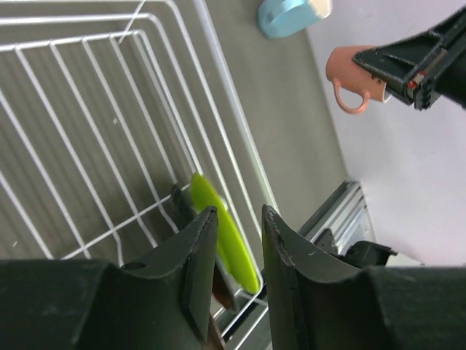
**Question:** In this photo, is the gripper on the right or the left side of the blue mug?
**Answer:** left

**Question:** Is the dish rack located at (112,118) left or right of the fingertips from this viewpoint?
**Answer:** left

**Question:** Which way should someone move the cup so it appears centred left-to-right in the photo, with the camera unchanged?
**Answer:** left

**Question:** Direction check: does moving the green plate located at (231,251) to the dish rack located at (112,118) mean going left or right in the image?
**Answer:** left

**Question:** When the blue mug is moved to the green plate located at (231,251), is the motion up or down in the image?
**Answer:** down

